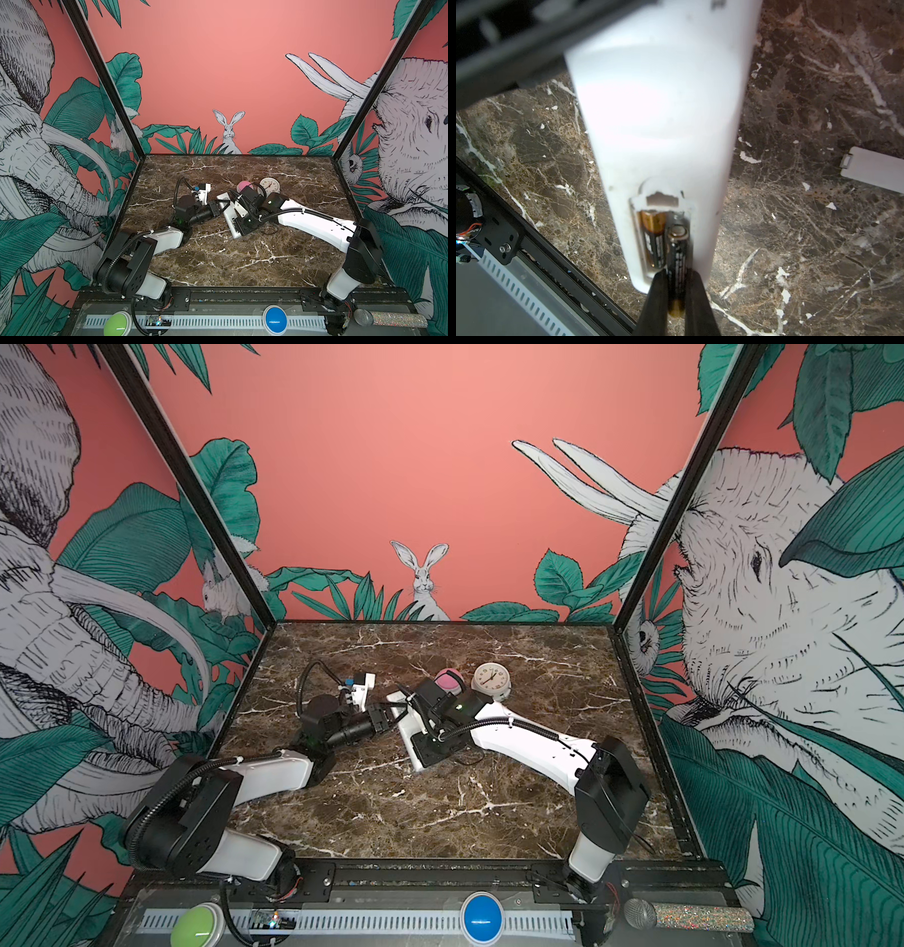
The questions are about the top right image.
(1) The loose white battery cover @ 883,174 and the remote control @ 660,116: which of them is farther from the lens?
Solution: Farther: the loose white battery cover
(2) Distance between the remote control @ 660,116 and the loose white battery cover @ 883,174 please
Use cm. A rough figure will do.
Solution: Approximately 21 cm.
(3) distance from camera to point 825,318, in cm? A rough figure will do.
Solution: The camera is 19 cm from point 825,318.
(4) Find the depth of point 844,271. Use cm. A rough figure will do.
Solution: Somewhere near 19 cm.
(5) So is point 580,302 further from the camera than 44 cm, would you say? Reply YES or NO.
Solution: NO
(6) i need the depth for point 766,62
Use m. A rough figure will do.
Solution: Its depth is about 0.18 m.
